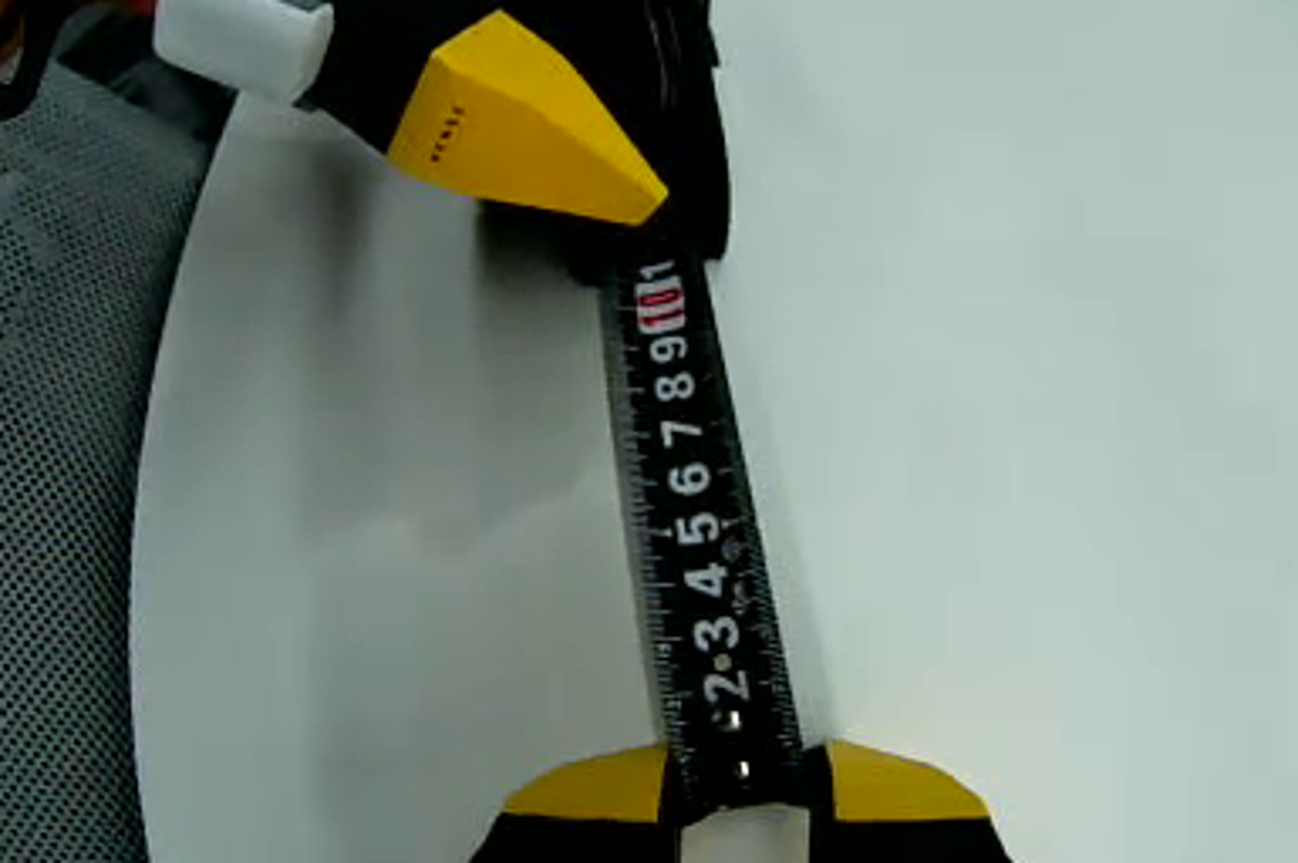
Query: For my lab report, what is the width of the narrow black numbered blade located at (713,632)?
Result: 22 millimetres
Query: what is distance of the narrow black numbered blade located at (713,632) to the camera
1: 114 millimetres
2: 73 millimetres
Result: 1
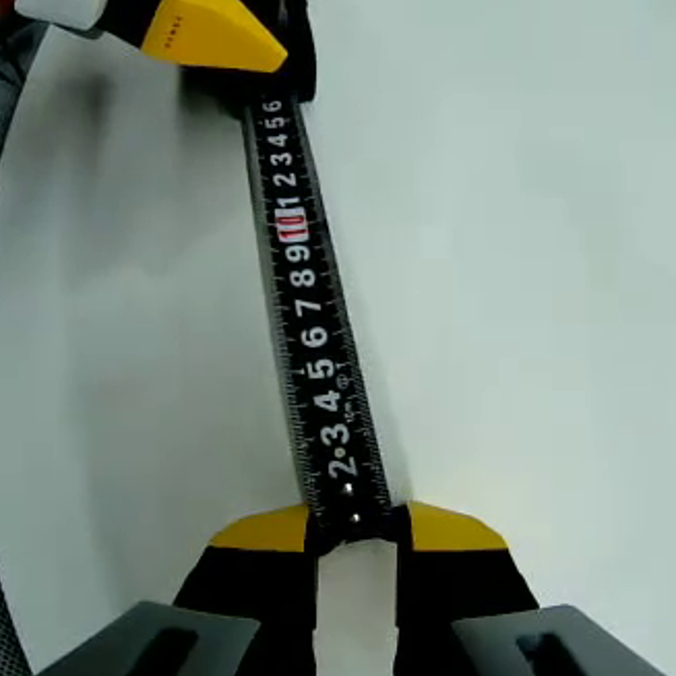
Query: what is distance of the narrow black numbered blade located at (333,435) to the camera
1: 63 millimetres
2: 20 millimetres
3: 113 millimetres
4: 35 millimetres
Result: 3
